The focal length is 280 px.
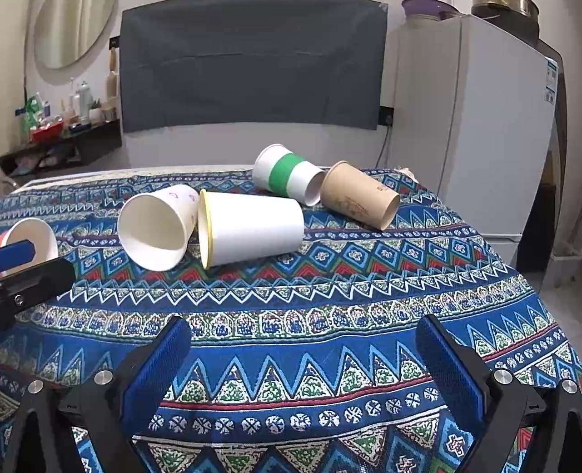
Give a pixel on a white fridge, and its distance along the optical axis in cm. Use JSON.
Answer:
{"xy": [473, 119], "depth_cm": 63.1}

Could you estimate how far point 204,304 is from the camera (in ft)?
0.695

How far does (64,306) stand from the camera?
7.43 inches

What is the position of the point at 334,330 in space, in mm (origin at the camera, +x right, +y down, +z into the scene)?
(32, 69, 199)

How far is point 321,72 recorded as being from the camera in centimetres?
100.5

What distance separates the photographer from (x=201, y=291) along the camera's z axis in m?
0.228

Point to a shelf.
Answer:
(55,151)

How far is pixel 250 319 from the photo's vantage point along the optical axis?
0.206 m

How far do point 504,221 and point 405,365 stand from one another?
3.120 ft

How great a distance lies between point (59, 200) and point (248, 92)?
2.846 feet

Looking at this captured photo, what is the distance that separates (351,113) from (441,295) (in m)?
1.049

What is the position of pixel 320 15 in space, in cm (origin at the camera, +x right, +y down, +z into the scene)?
(11.3, -90.4, 87.6)

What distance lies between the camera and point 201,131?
1106 millimetres

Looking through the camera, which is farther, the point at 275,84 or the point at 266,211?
the point at 275,84

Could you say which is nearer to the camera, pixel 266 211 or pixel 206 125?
pixel 266 211

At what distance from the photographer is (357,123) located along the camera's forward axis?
1123 mm

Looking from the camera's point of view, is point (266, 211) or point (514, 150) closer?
point (266, 211)

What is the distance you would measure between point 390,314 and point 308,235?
13.9cm

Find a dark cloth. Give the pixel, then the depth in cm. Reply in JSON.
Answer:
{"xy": [251, 60], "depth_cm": 96.5}

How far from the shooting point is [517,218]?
31.50 inches
